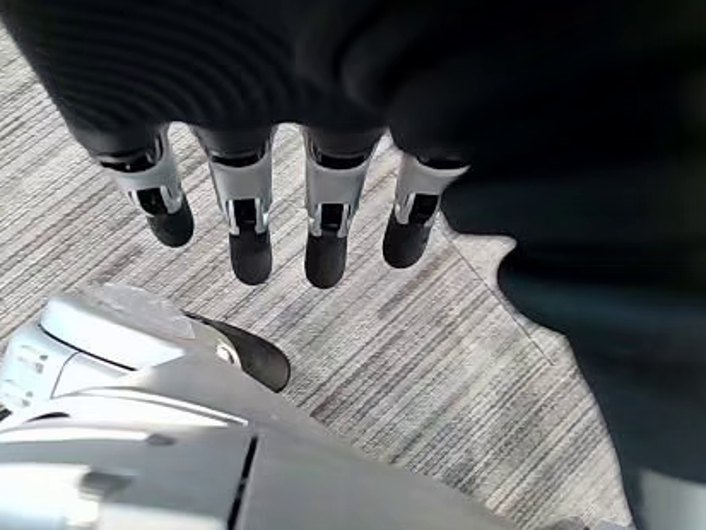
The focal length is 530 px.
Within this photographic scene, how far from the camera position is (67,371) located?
256 mm

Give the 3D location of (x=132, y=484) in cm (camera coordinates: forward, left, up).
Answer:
(10.2, 4.6, -4.5)

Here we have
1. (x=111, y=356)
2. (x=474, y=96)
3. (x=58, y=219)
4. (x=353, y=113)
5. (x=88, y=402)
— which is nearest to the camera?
(x=474, y=96)

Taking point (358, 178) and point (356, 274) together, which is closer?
point (358, 178)

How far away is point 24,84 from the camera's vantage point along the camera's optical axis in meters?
0.556

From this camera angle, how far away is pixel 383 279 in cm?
55.3

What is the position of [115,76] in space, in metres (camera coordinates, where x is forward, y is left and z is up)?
(0.072, 0.032, 0.025)

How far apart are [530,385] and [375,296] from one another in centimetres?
18.8

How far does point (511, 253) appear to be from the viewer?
0.065 metres

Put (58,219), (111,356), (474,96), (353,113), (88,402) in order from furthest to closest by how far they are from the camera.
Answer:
(58,219) → (111,356) → (88,402) → (353,113) → (474,96)

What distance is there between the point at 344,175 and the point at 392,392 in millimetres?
408

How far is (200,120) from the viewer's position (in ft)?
0.266

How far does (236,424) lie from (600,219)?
0.130 meters

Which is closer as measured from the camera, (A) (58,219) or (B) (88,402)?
(B) (88,402)

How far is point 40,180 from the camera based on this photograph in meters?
0.531

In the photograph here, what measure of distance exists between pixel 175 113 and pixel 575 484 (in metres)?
0.589

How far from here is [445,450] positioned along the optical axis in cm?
52.6

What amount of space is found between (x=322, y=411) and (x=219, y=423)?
0.367 metres

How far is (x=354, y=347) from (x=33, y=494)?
443mm

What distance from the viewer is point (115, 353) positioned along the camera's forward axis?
25.9 centimetres

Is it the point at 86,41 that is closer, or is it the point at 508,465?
the point at 86,41

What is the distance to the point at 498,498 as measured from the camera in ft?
1.732

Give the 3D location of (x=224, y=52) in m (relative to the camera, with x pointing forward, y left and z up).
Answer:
(0.068, 0.016, 0.025)
